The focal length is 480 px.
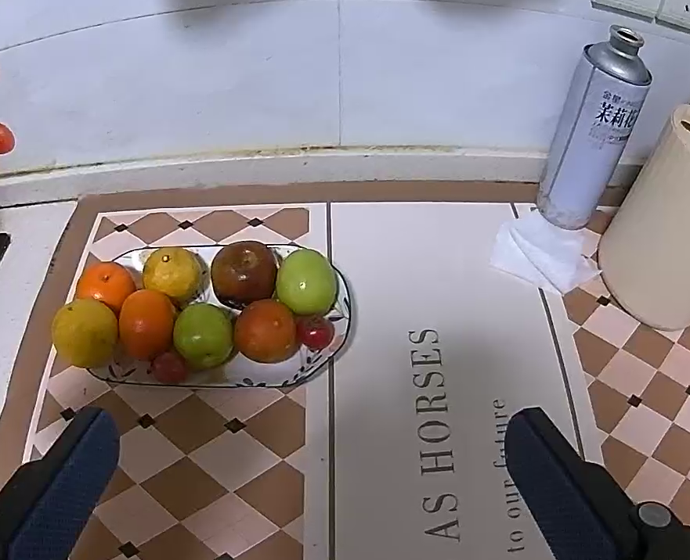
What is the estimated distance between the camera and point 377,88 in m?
0.497

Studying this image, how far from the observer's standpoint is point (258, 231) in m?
0.539

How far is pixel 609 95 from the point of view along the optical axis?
0.403 meters

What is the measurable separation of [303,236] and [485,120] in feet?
0.836

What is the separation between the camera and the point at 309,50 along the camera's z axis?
1.490 feet

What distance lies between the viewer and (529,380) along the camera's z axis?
43.1 cm

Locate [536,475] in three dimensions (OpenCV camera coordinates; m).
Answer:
(0.043, 0.044, 0.096)

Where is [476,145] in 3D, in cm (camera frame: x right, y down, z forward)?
(16.3, -16.4, 56.4)

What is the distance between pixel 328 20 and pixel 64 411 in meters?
0.462

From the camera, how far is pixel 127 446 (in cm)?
38.2

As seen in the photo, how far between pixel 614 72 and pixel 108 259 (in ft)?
1.908

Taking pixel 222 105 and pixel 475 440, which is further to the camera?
pixel 222 105

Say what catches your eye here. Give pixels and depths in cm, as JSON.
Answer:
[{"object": "bare mat", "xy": [392, 448], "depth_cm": 39.2}]

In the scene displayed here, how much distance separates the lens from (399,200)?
1.872 ft

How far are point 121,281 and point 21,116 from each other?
0.278 metres

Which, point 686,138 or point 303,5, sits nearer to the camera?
point 686,138

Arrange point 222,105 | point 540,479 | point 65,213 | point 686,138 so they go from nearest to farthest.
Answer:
point 540,479, point 686,138, point 222,105, point 65,213

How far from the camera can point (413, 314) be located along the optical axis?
475 millimetres
